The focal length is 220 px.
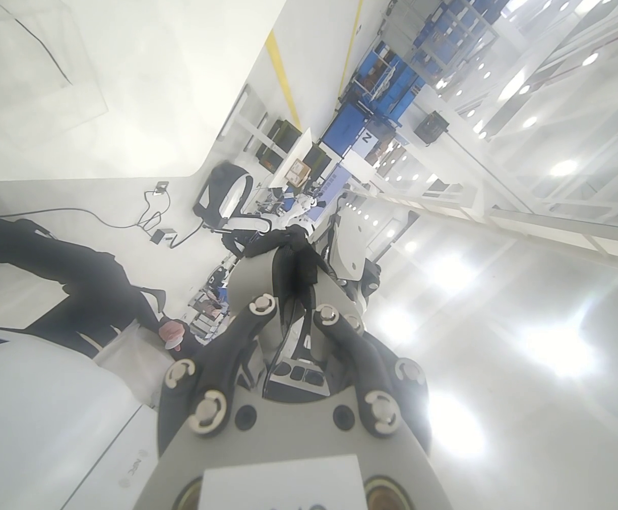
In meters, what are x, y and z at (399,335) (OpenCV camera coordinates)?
(2.077, 1.887, 5.350)

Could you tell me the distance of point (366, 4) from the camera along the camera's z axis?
2893 millimetres

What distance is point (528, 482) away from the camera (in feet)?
11.73

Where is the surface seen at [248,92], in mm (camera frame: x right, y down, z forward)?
(-493, -1300, 1805)

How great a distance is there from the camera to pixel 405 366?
0.08 metres

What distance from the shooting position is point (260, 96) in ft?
6.62

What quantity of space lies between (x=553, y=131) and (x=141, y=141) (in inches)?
260.06

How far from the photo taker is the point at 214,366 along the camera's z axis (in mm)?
73

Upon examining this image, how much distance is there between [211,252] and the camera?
3.58 metres

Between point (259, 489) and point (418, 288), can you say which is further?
point (418, 288)

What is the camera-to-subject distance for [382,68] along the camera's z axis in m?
4.60

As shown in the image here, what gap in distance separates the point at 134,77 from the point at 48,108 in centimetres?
10.9

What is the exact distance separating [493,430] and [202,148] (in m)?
5.80

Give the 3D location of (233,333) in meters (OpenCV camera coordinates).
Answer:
(-0.029, 0.030, 0.084)

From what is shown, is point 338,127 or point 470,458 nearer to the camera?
point 470,458

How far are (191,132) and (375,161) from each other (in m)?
6.58

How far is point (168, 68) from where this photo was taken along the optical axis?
1.066ft

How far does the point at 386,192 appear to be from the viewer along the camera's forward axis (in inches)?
272.12

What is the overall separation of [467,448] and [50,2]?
20.203ft

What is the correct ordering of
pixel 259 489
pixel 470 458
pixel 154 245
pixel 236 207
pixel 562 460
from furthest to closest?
pixel 470 458 > pixel 562 460 > pixel 236 207 > pixel 154 245 > pixel 259 489

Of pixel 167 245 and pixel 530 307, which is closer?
pixel 167 245

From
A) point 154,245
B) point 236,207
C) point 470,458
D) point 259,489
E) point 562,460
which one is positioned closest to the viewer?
point 259,489

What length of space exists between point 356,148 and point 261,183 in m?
3.52
